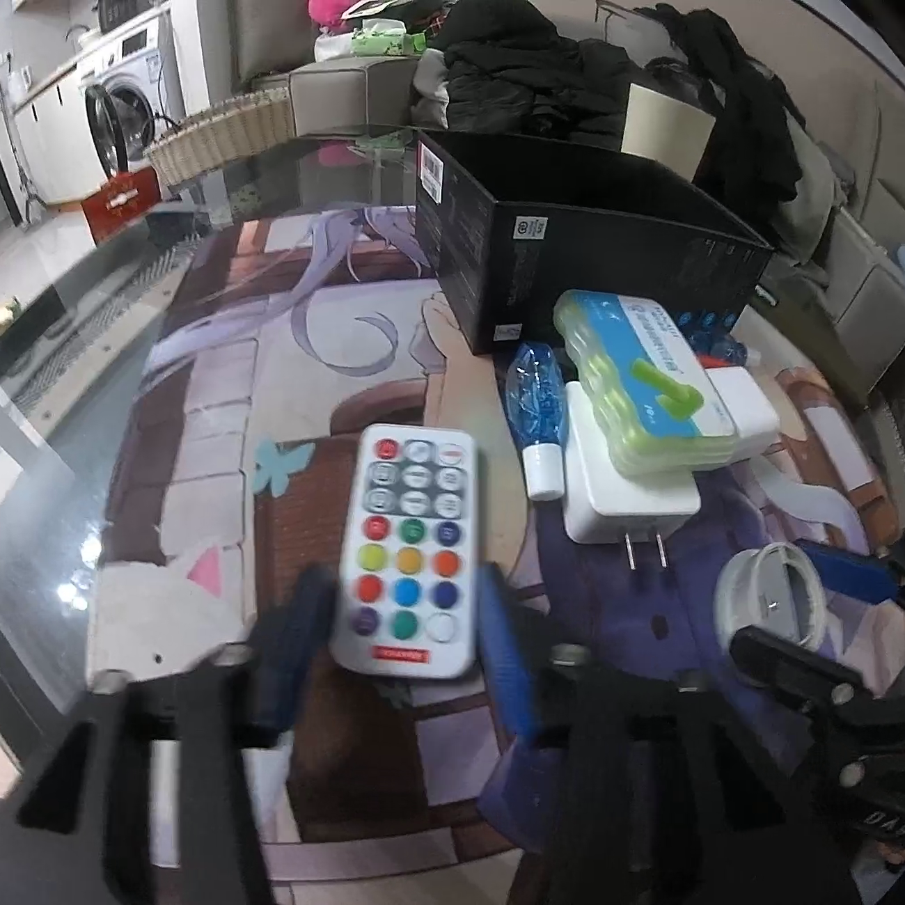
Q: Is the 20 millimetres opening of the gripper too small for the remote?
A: Yes
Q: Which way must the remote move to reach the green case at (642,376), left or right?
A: Right
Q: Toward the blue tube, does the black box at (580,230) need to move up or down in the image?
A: Down
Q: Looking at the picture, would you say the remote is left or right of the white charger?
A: Left
